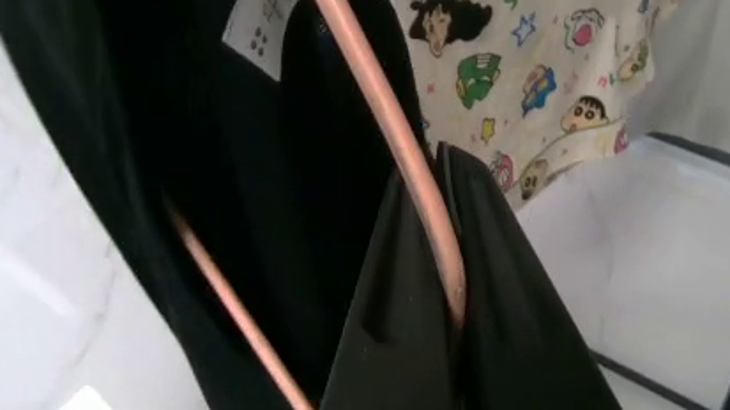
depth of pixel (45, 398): 47.5 in
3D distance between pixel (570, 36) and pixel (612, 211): 33.9 in
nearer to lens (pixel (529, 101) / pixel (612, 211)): pixel (529, 101)
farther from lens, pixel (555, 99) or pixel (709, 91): pixel (709, 91)
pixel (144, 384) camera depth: 46.8 in
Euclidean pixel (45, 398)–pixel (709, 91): 61.0 in
